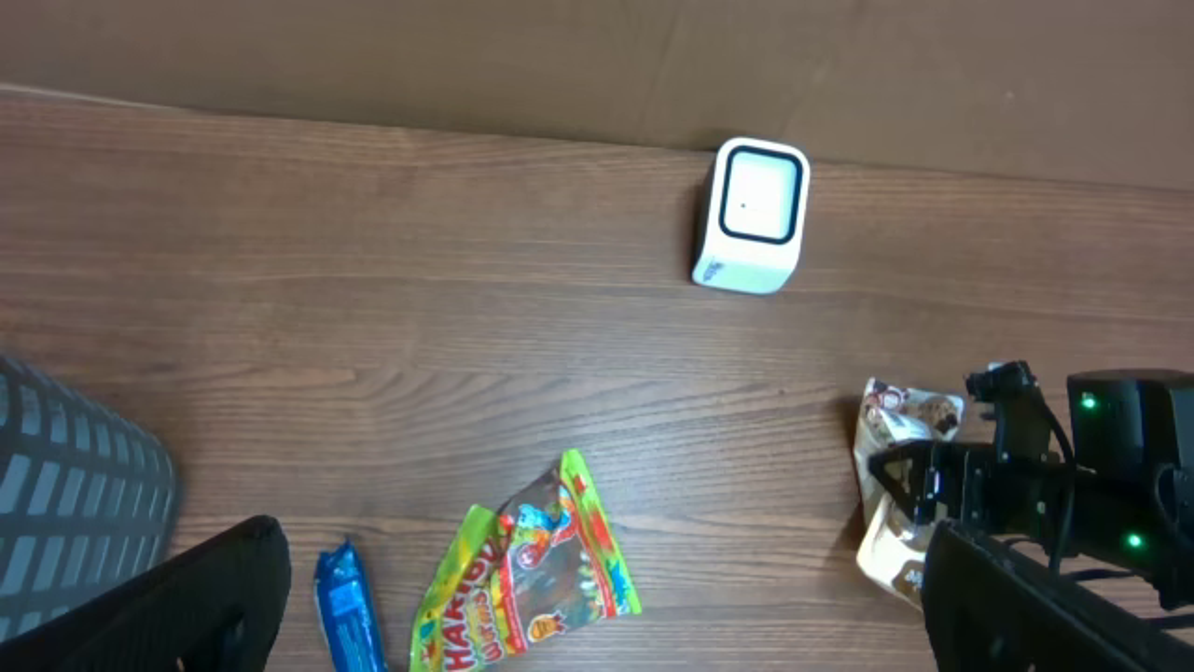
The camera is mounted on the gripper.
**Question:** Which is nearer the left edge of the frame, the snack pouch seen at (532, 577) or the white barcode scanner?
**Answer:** The snack pouch

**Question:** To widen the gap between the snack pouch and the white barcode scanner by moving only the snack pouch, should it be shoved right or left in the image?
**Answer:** Left

